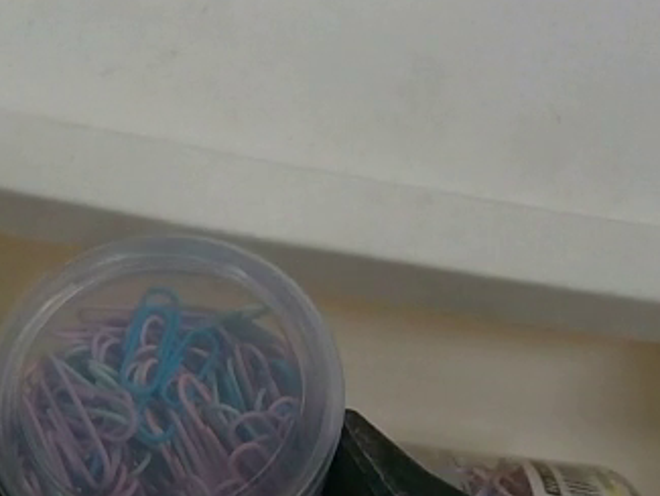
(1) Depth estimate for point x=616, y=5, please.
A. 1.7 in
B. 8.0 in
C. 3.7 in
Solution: B
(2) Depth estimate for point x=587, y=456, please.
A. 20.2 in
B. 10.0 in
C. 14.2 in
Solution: B
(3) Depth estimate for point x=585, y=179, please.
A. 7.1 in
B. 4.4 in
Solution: A
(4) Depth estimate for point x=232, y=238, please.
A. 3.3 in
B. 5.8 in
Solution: B
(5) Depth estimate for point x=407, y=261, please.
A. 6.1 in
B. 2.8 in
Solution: A
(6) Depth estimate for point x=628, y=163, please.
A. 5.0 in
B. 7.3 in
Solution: B
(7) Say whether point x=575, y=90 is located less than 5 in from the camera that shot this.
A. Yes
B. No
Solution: B
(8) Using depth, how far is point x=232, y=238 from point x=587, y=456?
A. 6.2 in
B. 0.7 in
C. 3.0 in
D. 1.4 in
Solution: A
